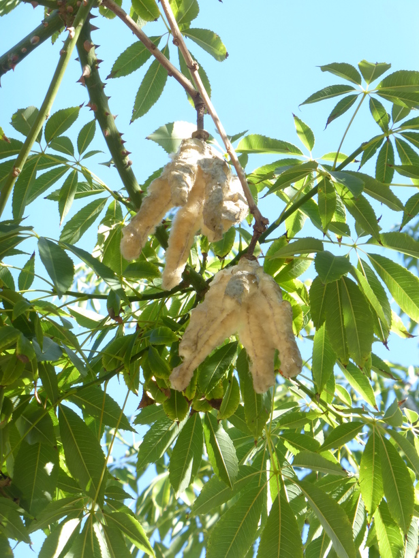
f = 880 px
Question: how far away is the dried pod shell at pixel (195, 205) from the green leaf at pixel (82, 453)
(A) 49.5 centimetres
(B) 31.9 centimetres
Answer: B

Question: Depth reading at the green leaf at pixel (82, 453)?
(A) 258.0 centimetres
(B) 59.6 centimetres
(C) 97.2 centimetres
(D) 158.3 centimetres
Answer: C

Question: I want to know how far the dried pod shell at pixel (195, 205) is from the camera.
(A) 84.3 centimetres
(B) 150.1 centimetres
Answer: A

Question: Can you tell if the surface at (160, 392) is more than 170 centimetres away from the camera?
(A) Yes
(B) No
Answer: B

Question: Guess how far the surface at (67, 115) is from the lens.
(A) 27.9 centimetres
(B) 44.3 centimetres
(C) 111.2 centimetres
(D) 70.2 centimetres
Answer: C

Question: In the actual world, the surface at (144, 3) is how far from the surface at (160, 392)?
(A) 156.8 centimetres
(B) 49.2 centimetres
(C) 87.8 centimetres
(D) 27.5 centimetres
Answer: B

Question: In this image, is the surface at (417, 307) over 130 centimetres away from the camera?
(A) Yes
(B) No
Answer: B

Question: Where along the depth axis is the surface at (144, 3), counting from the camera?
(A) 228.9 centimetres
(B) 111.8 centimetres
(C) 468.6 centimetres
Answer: B

